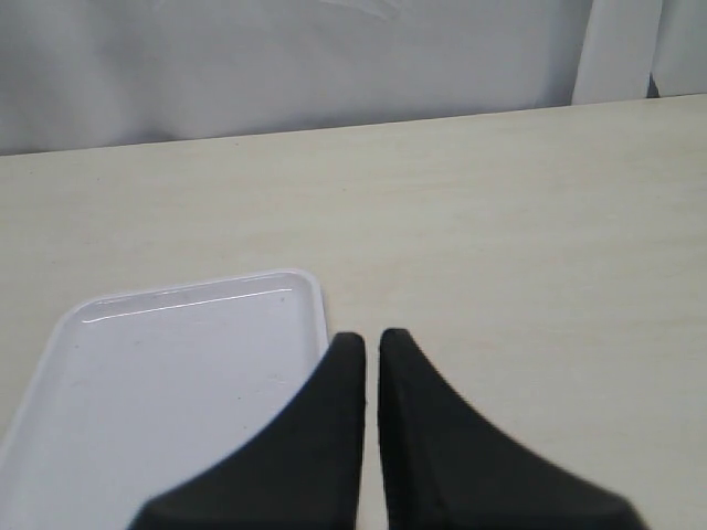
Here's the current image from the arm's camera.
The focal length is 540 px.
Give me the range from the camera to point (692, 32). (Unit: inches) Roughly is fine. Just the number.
25
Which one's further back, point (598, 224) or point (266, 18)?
point (266, 18)
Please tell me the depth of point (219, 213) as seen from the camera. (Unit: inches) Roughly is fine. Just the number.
21
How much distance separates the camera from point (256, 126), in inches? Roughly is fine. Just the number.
28
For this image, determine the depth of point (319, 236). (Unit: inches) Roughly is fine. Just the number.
20
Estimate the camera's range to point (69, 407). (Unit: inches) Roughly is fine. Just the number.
14
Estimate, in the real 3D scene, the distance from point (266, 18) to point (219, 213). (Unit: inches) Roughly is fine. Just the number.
10
